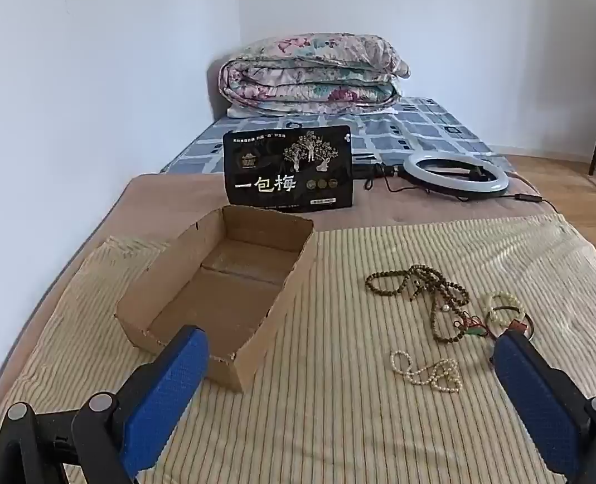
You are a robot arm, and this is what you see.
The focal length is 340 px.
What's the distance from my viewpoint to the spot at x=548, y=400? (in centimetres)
About 6.3 cm.
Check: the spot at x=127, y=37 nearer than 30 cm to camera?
No.
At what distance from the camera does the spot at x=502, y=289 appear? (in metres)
About 0.420 m.
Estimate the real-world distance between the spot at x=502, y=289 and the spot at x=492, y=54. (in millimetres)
About 1676 mm.
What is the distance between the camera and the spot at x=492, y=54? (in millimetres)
About 1449 mm.
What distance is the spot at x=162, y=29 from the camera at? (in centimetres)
About 80.1 cm.
